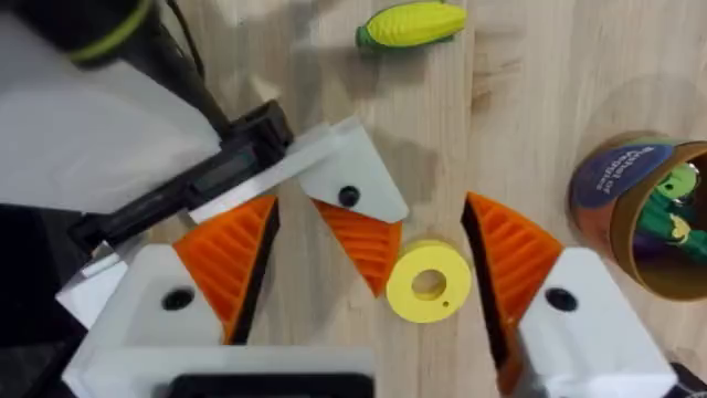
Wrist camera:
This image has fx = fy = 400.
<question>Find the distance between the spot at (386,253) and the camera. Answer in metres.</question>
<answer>approx. 0.221 metres</answer>
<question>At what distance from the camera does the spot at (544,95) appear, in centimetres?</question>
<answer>approx. 38.4 centimetres</answer>
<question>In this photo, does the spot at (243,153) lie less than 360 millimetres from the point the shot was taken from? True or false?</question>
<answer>true</answer>
